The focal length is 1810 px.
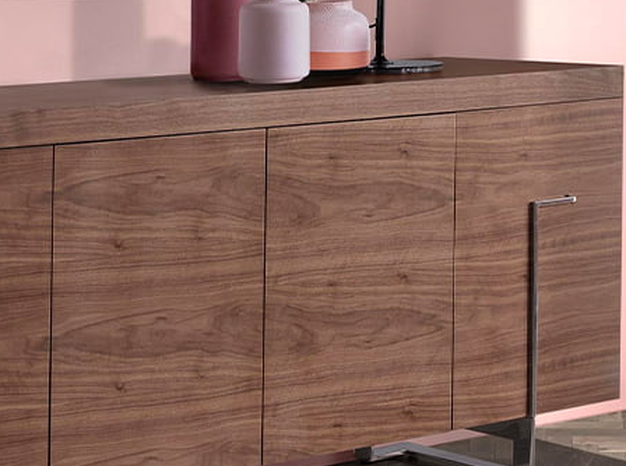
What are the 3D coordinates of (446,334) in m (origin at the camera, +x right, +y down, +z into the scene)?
(0.26, 0.20, 3.51)

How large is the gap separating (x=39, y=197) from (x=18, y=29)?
63cm

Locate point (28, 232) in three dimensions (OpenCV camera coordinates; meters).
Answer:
(-0.46, 0.00, 2.90)

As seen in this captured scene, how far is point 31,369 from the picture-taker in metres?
2.95

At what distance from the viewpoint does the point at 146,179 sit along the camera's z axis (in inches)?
119

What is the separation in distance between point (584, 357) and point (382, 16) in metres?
0.82

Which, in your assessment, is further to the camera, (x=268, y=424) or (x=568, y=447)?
(x=568, y=447)

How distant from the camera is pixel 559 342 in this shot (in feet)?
12.2

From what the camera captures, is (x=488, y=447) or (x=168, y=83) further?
(x=488, y=447)

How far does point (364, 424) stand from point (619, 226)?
0.76 m

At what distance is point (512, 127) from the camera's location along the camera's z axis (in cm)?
357

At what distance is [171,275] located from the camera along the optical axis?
3087 millimetres

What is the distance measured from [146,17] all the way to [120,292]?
0.78 meters

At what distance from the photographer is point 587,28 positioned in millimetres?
4410

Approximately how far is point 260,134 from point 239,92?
82mm

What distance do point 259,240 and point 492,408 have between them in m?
0.71

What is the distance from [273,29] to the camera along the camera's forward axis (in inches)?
130

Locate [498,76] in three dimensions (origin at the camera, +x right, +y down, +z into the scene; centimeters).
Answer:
(36, -31, 354)

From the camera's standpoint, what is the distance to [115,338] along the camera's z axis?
9.97 feet

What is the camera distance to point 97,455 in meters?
3.05

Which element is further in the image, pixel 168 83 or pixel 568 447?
pixel 568 447
